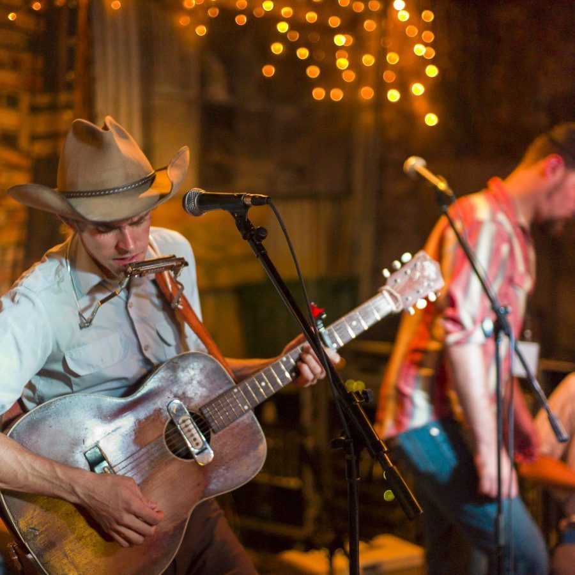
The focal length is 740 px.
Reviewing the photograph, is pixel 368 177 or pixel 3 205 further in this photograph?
pixel 368 177

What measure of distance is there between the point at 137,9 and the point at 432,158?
8.58 ft

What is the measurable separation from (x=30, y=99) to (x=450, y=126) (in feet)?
11.1

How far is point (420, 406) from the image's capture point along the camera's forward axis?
10.9ft

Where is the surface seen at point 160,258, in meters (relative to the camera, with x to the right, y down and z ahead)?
(-0.43, -0.10, 2.48)

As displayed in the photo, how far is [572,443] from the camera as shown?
10.9 feet

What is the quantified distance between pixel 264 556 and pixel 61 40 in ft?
11.3

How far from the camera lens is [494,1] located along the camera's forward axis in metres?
5.46

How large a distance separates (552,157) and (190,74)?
2.32 metres

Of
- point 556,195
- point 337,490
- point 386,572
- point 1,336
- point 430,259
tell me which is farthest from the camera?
point 337,490

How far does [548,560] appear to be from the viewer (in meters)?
3.29

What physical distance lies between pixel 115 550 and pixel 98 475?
0.27 metres

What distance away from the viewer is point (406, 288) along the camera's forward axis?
9.29 ft

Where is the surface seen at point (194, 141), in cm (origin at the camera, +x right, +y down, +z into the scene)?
(-60, -94, 475)

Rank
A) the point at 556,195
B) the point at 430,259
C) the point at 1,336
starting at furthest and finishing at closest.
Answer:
1. the point at 556,195
2. the point at 430,259
3. the point at 1,336

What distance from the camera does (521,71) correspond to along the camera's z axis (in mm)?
5340

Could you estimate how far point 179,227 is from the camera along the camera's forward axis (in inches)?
182

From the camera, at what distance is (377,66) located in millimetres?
5738

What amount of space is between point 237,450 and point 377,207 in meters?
3.69

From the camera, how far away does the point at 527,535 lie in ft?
10.2

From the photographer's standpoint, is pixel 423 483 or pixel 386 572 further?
pixel 386 572

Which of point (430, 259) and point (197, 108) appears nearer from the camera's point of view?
point (430, 259)

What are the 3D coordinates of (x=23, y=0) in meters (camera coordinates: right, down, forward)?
(-1.16, -1.26, 3.24)
